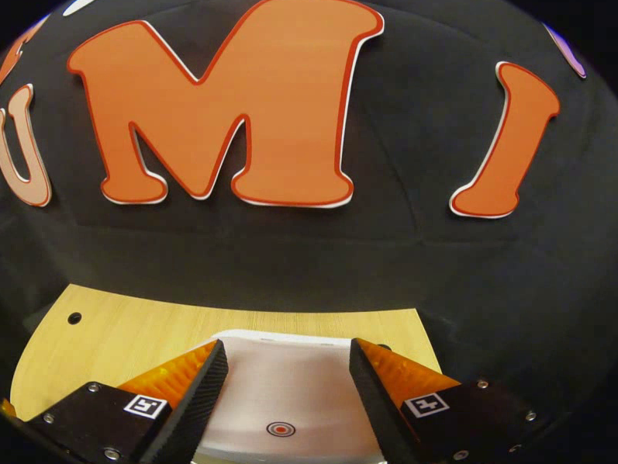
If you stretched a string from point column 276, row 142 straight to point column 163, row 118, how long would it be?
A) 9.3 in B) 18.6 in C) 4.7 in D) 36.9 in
C) 4.7 in
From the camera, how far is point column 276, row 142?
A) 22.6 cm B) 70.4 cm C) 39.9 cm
A) 22.6 cm
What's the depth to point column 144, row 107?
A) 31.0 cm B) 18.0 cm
B) 18.0 cm
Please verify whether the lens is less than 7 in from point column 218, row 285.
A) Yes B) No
B) No
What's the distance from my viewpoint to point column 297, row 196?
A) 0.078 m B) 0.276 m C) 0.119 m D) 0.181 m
B) 0.276 m
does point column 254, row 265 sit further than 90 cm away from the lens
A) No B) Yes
A) No
